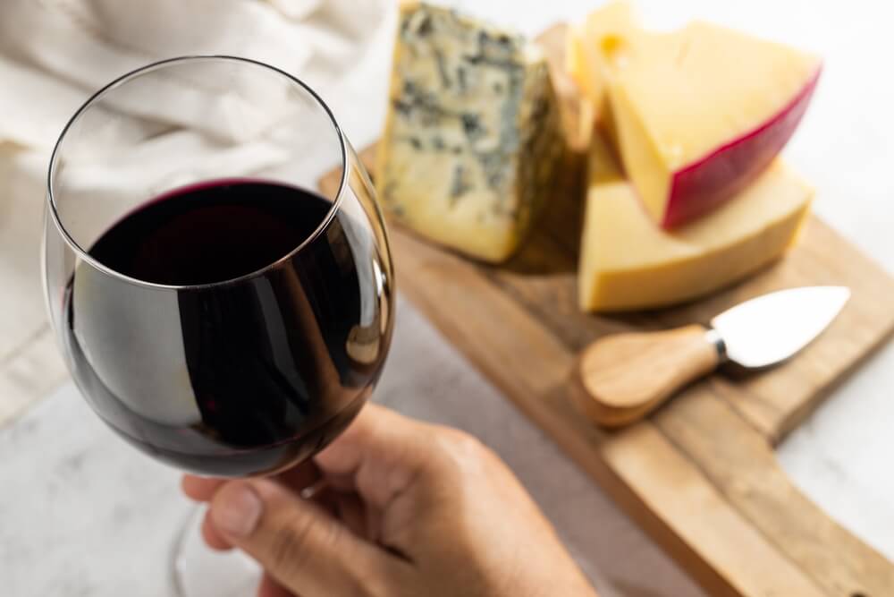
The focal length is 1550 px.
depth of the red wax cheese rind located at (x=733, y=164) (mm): 631
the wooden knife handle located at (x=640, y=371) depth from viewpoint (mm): 600
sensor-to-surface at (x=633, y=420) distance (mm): 611
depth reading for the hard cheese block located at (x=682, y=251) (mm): 634
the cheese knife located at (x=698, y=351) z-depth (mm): 608
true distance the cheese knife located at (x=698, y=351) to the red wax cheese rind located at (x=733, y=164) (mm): 81
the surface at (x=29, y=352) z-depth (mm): 660
